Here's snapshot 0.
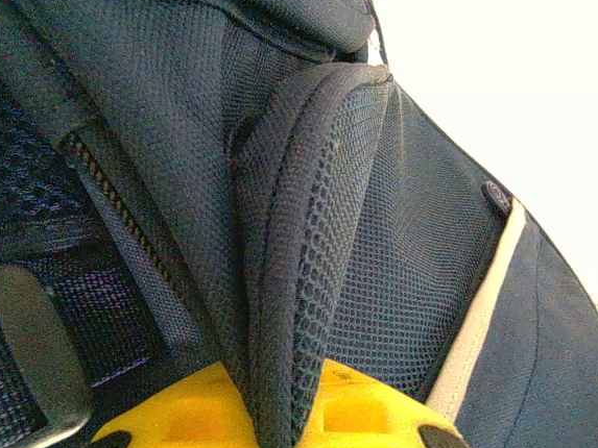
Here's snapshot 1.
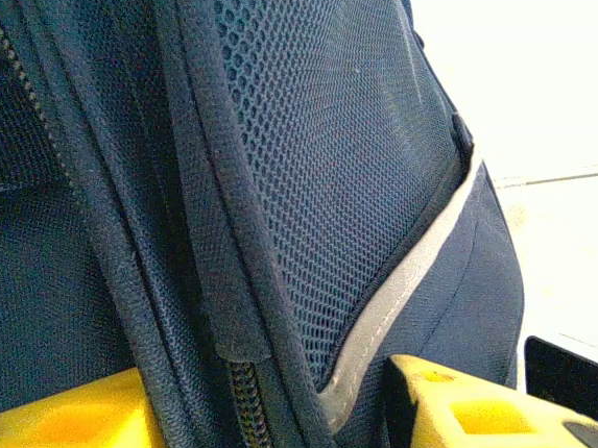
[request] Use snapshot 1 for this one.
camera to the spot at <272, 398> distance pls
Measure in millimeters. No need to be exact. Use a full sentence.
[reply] The spot at <272, 398> lies at roughly 69 mm from the camera.
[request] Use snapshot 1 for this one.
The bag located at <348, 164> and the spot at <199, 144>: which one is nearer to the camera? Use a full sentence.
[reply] Between the bag located at <348, 164> and the spot at <199, 144>, the one that comes first in depth is the spot at <199, 144>.
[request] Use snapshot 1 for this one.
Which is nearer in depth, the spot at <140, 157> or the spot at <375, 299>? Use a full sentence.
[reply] Comparing the spot at <140, 157> with the spot at <375, 299>, the nearer to the camera is the spot at <140, 157>.
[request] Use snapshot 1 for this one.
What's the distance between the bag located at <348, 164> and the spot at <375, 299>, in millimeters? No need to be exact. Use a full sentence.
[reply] As the crow flies, the bag located at <348, 164> to the spot at <375, 299> is 31 mm.
